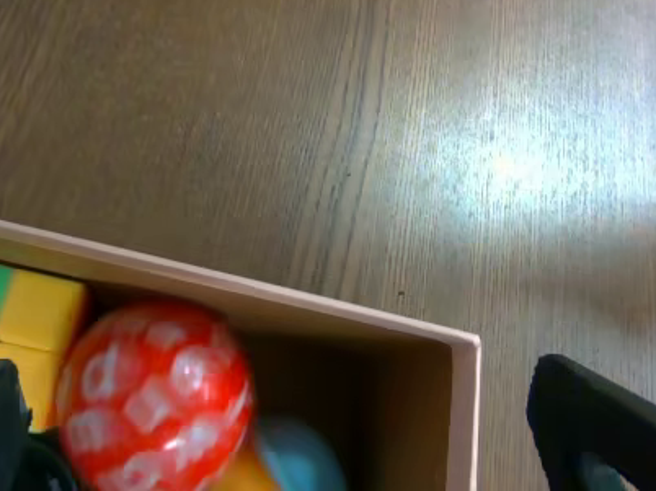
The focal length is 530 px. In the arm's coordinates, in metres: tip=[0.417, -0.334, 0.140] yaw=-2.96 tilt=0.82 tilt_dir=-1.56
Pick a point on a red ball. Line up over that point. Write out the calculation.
Red ball: pixel (155, 377)
Where the gripper would land: (231, 388)
Gap right in the picture ≈ -0.024 m
Gap up in the picture ≈ 0.003 m
Picture right, in the arm's axes = (cos(yaw), sin(yaw)) = (cos(-2.96), sin(-2.96)) = (-0.984, -0.181)
Picture up, in the arm's axes = (-sin(yaw), cos(yaw)) = (0.181, -0.984)
Move = gap right · picture right + gap up · picture up = -0.024 · (-0.984, -0.181) + 0.003 · (0.181, -0.984) = (0.024, 0.001) m
Target = tip + move = (0.417, -0.334) + (0.024, 0.001) = (0.441, -0.333) m
Distance to move = √(0.024² + 0.001²) = 0.024 m
Lined up already (within 0.02 m)? 0.024 ≥ 0.02, so no
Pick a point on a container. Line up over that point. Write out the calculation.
Container: pixel (369, 371)
Where the gripper would land: (231, 388)
Gap right in the picture ≈ 0.069 m
Gap up in the picture ≈ 0.009 m
Picture right, in the arm's axes = (cos(yaw), sin(yaw)) = (cos(-2.96), sin(-2.96)) = (-0.984, -0.181)
Picture up, in the arm's axes = (-sin(yaw), cos(yaw)) = (0.181, -0.984)
Move = gap right · picture right + gap up · picture up = 0.069 · (-0.984, -0.181) + 0.009 · (0.181, -0.984) = (-0.066, -0.021) m
Target = tip + move = (0.417, -0.334) + (-0.066, -0.021) = (0.351, -0.355) m
Distance to move = √((-0.066)² + (-0.021)²) = 0.069 m
Lined up already (within 0.02 m)? 0.069 ≥ 0.02, so no
